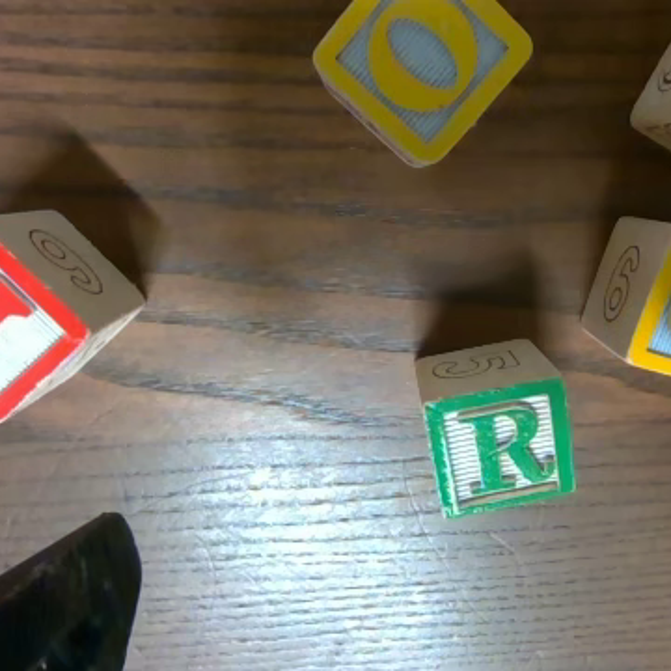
Q1. Which way, right or left, must a person slide the red-lettered cube at [12, 301] in this image to put it in line with the gripper?
A1. right

Q2. Tell me if the fingertips are on the left or right side of the green-faced cube at [492, 390] as seen in the image.
A2. left

